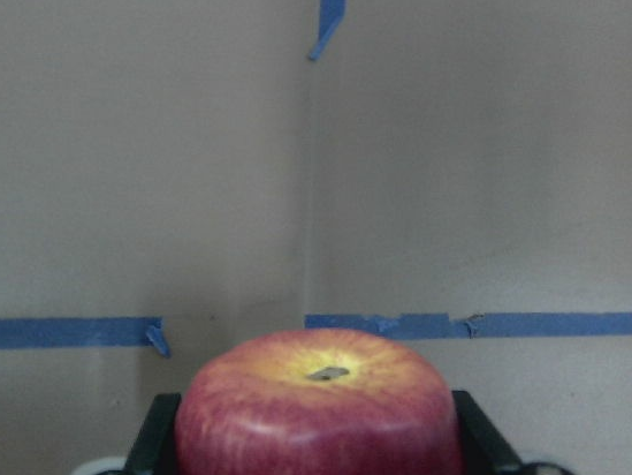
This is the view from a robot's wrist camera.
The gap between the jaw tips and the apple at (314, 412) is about 2.4 cm.
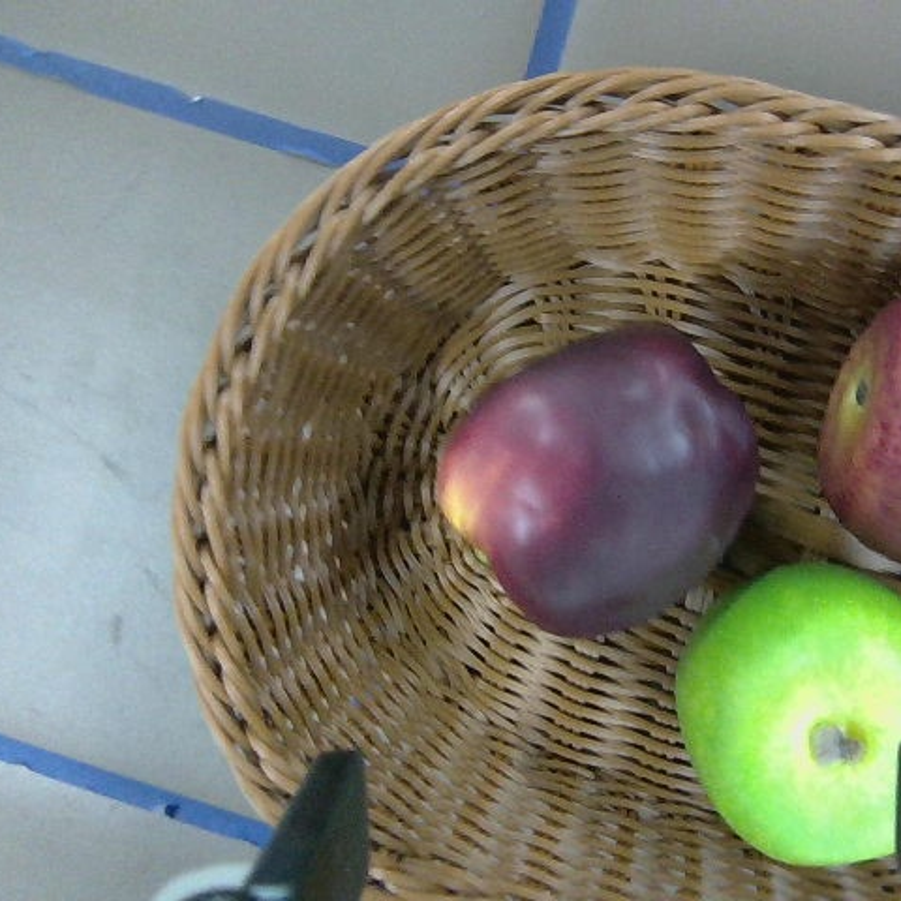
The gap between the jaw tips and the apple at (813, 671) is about 8.3 cm.
